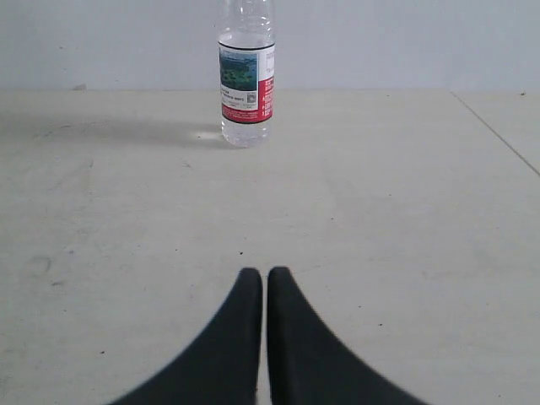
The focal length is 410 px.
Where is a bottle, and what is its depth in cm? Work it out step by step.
Pixel: (246, 29)
Edge pixels: (220, 73), (273, 73)
Apparent size = 273 − 220 = 53 px
Real size ≈ 6.2 cm
Distance from the camera = focal length × real size / apparent size = 410 × 6.2 / 53 = 48.0 cm
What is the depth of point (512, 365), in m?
0.287
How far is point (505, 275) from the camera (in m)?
0.355
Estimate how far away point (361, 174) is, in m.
0.477
